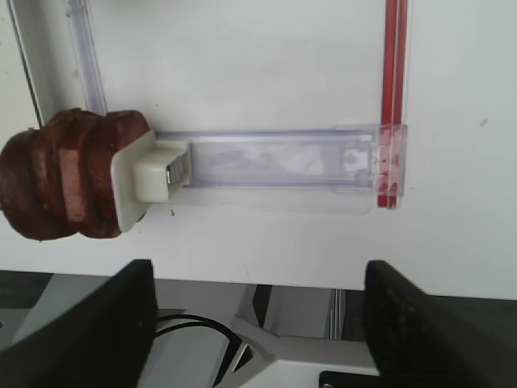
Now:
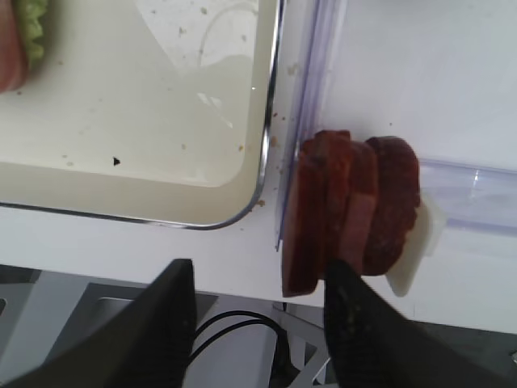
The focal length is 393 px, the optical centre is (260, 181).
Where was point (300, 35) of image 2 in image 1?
[71, 48]
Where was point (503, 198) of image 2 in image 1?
[272, 155]
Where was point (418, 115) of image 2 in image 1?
[176, 95]
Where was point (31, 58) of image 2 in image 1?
out of view
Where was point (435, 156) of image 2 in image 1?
[202, 127]
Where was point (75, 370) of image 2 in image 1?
on the gripper
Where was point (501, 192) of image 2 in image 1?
[267, 151]
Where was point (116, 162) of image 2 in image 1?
out of view
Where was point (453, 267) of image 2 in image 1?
[260, 225]
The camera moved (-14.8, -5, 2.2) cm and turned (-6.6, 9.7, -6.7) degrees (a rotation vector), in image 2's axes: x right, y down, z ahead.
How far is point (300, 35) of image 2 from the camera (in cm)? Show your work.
Same point in image 1: (71, 48)
Lens distortion: small
Corrected for the turn = (71, 48) rotated by (6.6, -9.7, 6.7) degrees = (-9, -52)
Shift in x = -9 - 300 = -309 px
Pixels from centre = -9 - 260 = -269 px
Depth = (focal length × move right - pixels from centre × move ahead) / shift = (393 × (-14.8) - (-269) × 2.2) / (-309) = (-5816.4 - (-591.8)) / (-309) = -5224.6 / (-309) = 16.9 cm
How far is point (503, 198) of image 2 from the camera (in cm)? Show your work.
Same point in image 1: (272, 155)
Lens distortion: small
Corrected for the turn = (272, 155) rotated by (6.6, -9.7, 6.7) degrees = (211, 106)
Shift in x = 211 - 503 = -292 px
Pixels from centre = 211 - 260 = -49 px
Depth = (focal length × move right - pixels from centre × move ahead) / shift = (393 × (-14.8) - (-49) × 2.2) / (-292) = (-5816.4 - (-107.8)) / (-292) = -5708.6 / (-292) = 19.6 cm
